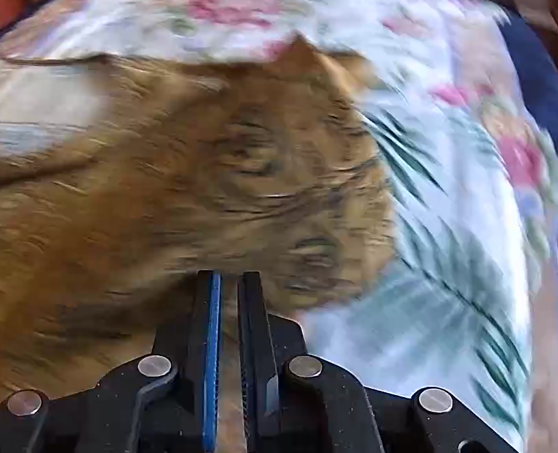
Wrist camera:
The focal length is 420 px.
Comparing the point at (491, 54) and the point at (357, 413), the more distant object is the point at (491, 54).
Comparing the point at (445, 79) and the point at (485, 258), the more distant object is the point at (445, 79).
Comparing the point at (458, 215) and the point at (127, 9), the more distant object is the point at (127, 9).
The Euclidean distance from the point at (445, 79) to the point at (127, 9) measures 30.5 in.
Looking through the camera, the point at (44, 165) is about 8.2 in away.
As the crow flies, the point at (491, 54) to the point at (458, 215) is 31.7 in.
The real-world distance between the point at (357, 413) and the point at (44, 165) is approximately 8.3 in.
